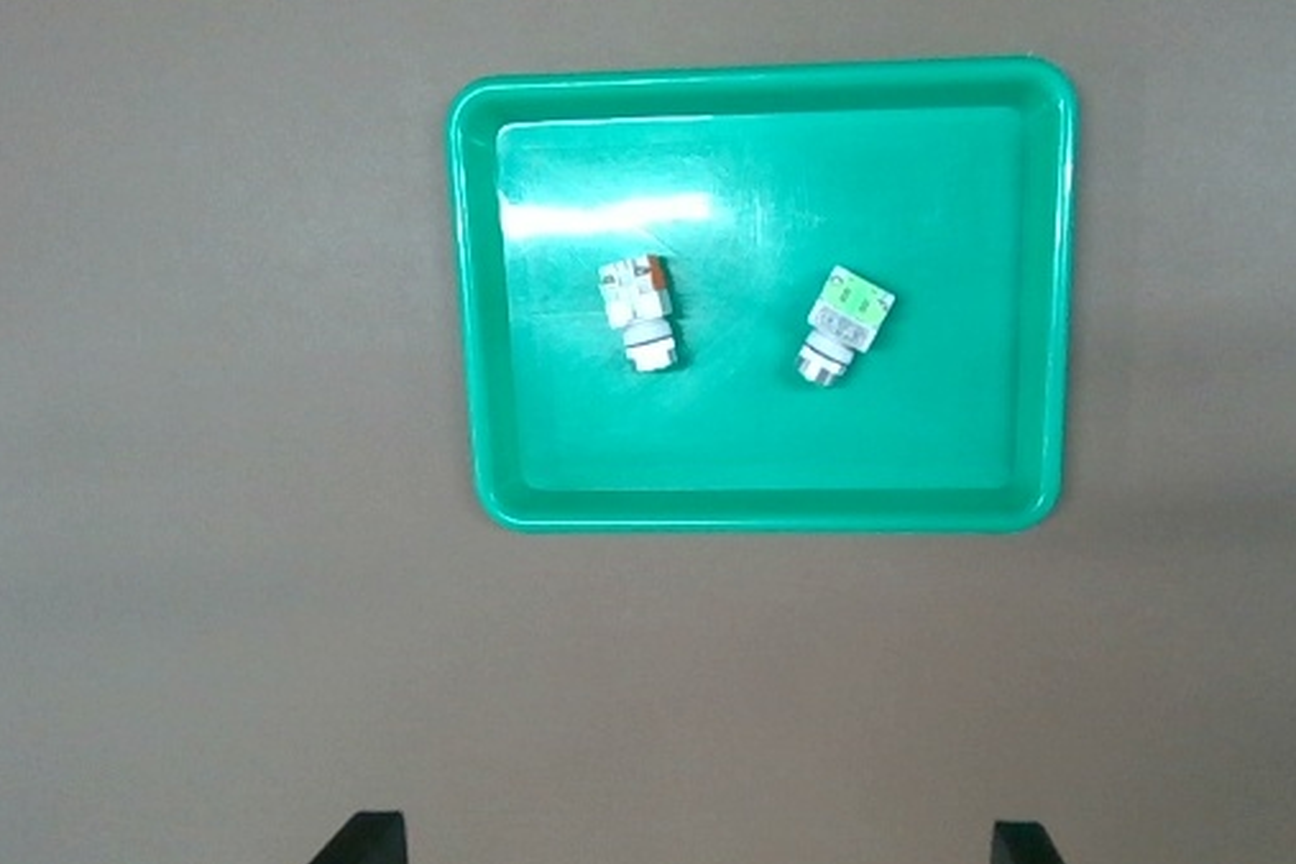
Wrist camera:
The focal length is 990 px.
check: width of the green tray < 45 cm? Reply YES or NO.
YES
